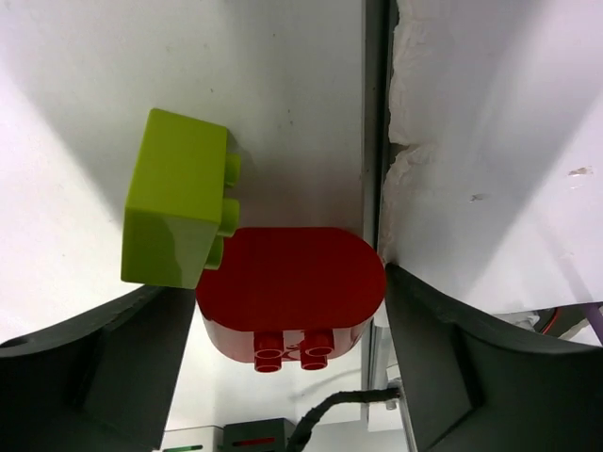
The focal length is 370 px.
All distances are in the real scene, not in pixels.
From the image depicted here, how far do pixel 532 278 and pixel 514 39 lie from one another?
121 mm

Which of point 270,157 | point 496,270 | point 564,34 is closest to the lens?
point 564,34

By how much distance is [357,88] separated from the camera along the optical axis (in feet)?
0.294

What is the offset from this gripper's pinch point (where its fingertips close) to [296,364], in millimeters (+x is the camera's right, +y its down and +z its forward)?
(0, 81, 117)

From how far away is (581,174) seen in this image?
0.109m

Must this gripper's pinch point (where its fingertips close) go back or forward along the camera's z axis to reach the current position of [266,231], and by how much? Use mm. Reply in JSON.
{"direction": "back", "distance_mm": 19}

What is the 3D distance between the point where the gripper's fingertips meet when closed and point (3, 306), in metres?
0.133

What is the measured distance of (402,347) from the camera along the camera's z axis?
4.70 inches

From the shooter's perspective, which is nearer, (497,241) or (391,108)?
(391,108)

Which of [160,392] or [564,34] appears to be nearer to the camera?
[564,34]

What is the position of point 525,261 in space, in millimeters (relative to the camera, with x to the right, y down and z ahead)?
(90, 14, 150)

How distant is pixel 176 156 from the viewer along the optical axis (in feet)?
0.275

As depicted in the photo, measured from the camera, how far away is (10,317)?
0.580ft

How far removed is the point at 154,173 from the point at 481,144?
0.270 feet

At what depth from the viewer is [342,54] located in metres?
0.082

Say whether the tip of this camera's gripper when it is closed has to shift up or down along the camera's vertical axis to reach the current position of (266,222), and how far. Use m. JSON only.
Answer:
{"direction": "up", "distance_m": 0.020}

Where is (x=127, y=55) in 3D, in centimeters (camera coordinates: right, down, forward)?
(-3.8, -3.7, 7.9)

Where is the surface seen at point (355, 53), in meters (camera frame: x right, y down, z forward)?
(0.011, -0.039, 0.082)

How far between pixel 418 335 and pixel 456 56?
72mm

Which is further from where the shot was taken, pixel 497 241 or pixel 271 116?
pixel 497 241

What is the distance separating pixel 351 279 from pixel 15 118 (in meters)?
0.102

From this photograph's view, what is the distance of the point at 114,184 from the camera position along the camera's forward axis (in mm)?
110

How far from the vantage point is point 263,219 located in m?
0.128

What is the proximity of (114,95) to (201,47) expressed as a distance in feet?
0.082

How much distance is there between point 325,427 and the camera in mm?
589

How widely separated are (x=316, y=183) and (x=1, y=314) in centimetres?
16.7

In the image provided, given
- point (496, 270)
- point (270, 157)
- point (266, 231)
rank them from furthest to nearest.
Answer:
point (496, 270)
point (266, 231)
point (270, 157)
